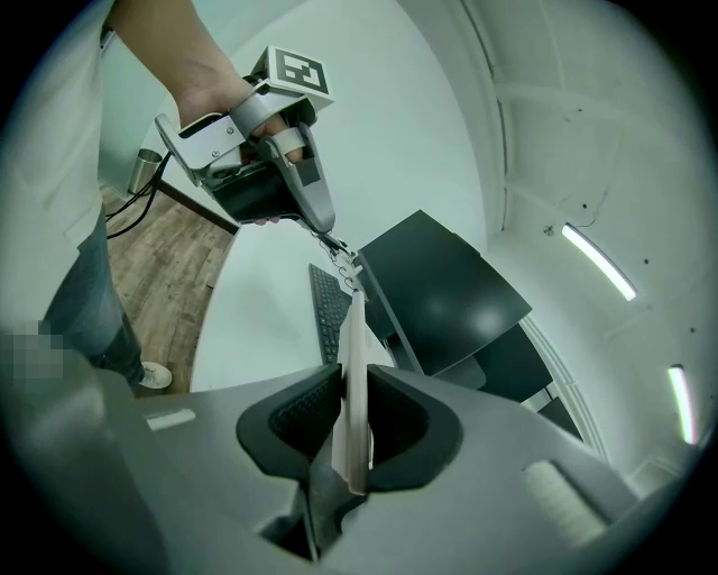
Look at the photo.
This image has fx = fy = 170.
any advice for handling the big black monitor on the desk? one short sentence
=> Hold it by the frame or stand and avoid pressing on the screen.
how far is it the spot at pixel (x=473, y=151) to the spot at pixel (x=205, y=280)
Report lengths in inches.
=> 115.2
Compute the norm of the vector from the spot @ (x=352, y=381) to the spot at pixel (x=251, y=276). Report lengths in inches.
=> 12.7
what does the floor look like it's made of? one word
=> Wood
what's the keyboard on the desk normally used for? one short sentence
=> It's used for typing text and commands into a computer.
